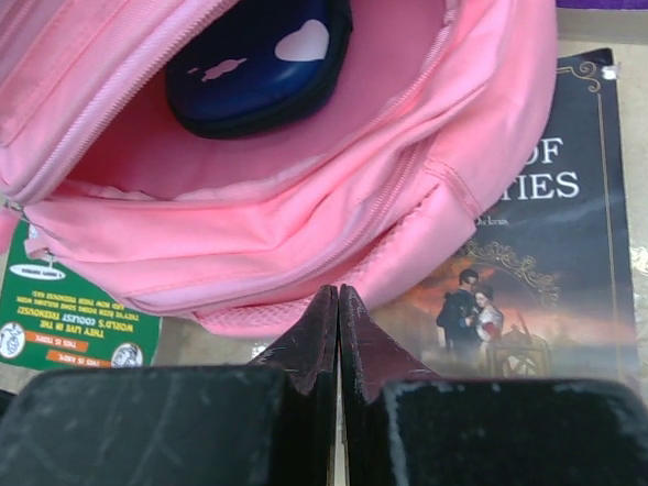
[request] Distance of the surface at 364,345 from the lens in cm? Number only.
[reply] 9.0
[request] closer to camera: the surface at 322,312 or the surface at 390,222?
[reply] surface at 322,312
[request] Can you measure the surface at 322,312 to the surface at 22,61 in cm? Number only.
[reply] 15.9
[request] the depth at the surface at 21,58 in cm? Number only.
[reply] 17.3
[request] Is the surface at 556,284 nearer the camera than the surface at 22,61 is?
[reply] no
